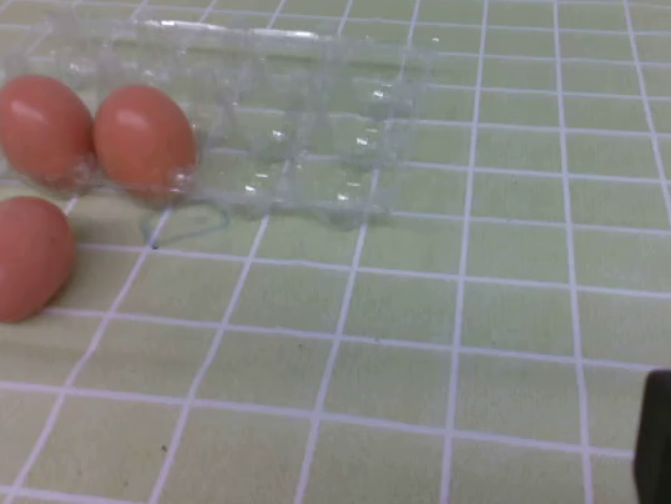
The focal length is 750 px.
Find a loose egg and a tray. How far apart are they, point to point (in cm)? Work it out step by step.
Loose egg: at (29, 256), depth: about 29.3 cm
Tray: at (312, 117), depth: about 43.3 cm
Offset across the image: about 11.8 cm
Depth offset = 43.3 - 29.3 = 14.0 cm
Distance = sqrt(offset across the image^2 + depth offset^2) = sqrt(11.8^2 + 14.0^2) = 18.3 cm
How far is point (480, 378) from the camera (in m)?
0.294
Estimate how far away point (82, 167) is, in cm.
35.6
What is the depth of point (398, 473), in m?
0.265
